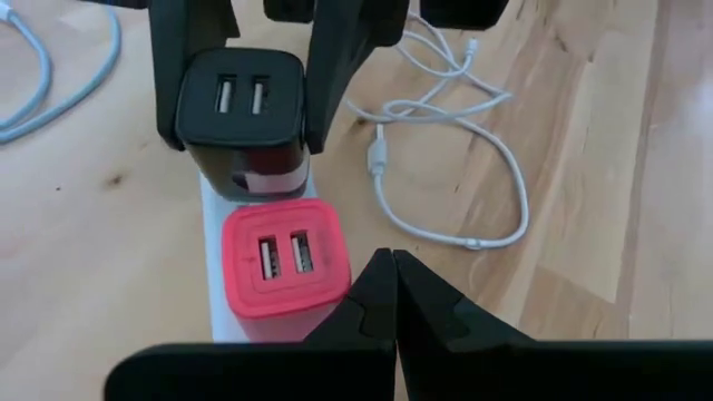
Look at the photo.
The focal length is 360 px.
- Were the photo printed and hung upside down on a wall, which of the black charger near (241,100) or the red charger near (285,256) would be seen nearer the ceiling?
- The red charger
- With y pointing up, when moving the mouse from the red charger near (285,256) to the black charger near (241,100), is the vertical offset negative or positive?
- Positive
